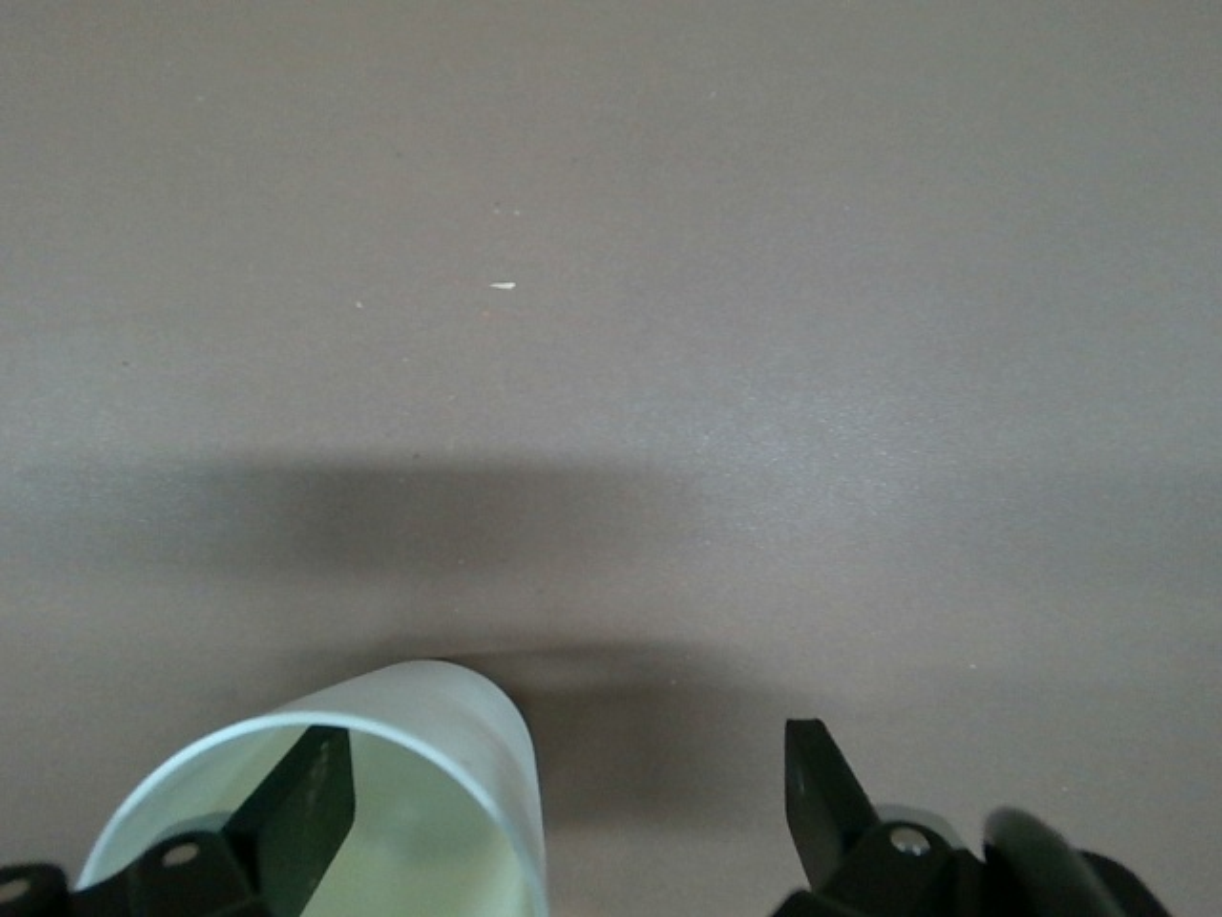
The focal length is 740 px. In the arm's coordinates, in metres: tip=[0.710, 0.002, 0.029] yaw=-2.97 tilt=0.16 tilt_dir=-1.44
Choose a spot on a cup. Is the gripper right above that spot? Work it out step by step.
Cup: pixel (443, 841)
Spot straight below the gripper: (572, 693)
Offset right in the picture ≈ -0.034 m
Offset up in the picture ≈ -0.038 m
Picture right, in the arm's axes = (cos(yaw), sin(yaw)) = (cos(-2.97), sin(-2.97)) = (-0.985, -0.171)
Picture up, in the arm's axes = (-sin(yaw), cos(yaw)) = (0.171, -0.985)
Move = offset right × picture right + offset up × picture up = -0.034 × (-0.985, -0.171) + (-0.038) × (0.171, -0.985) = (0.027, 0.043) m
Target = tip + move = (0.710, 0.002) + (0.027, 0.043) = (0.737, 0.045) m
Distance to move = √(0.027² + 0.043²) = 0.051 m
Lined up (within 0.02 m)? 0.051 ≥ 0.02, so no
